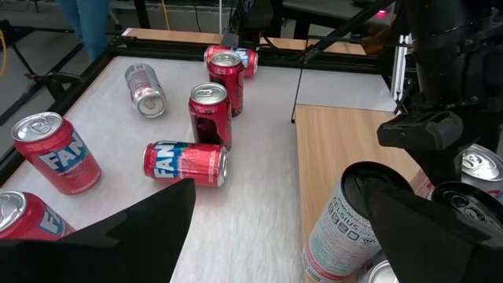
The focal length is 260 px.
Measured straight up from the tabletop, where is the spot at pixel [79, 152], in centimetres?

7.7 centimeters

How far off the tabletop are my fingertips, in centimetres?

26.6 centimeters

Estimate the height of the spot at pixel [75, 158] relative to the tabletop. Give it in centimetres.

7.5 centimeters

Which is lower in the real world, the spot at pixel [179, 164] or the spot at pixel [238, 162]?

The spot at pixel [238, 162]

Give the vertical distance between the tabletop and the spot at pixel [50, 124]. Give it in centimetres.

12.1 centimeters

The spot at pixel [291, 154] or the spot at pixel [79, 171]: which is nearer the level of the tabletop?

The spot at pixel [291, 154]

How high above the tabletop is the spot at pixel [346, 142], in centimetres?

4.4 centimeters

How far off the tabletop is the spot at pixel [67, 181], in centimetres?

4.3 centimeters

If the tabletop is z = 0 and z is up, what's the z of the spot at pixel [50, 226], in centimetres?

8.6 centimeters

